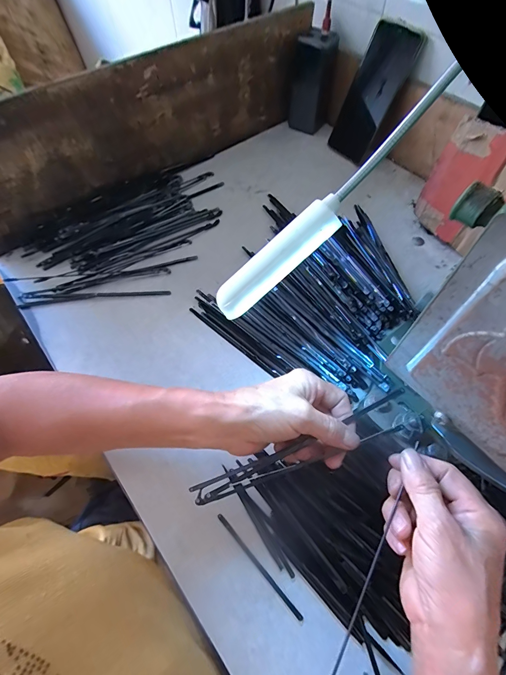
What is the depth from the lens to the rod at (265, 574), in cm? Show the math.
Edge pixels: (218, 514), (302, 621)
Actual size parallel to the image plane ≈ 11.4 cm
Size in pixels = sqrt((302 - 218)^2 + (621 - 514)^2) = 136 px
Focal length ≈ 330 px
Depth = focal length * actual size / size in pixels = 330 * 11.4 / 136 = 27.7 cm
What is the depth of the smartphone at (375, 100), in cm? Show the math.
Edge pixels: (405, 26), (347, 159)
Actual size parallel to the image plane ≈ 21.8 cm
Size in pixels = sqrt((405 - 347)^2 + (159 - 26)^2) = 145 px
Depth = focal length * actual size / size in pixels = 330 * 21.8 / 145 = 49.6 cm
